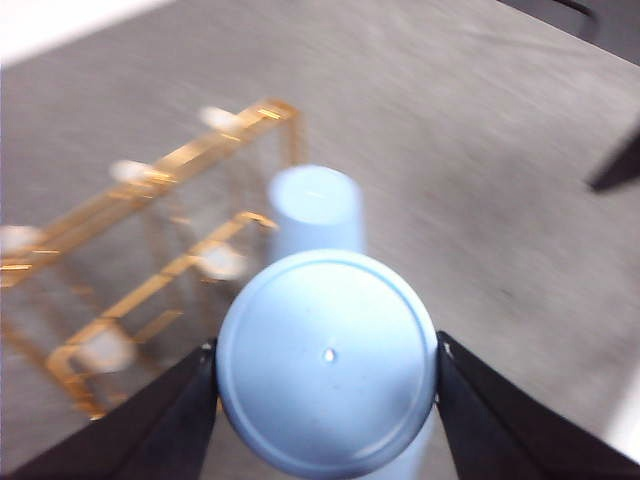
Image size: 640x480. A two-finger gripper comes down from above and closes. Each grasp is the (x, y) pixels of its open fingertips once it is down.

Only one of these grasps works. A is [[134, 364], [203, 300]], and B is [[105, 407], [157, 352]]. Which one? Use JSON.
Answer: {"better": "B", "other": "finger_hits_object"}

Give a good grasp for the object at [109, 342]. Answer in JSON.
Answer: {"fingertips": [[92, 401], [147, 341]]}

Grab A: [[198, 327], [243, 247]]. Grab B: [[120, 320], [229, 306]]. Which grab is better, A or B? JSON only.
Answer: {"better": "A", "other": "finger_hits_object"}

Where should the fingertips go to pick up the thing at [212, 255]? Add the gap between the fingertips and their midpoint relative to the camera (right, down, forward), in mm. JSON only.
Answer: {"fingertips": [[188, 294], [259, 278]], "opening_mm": 47, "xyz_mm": [-68, 30, 301]}

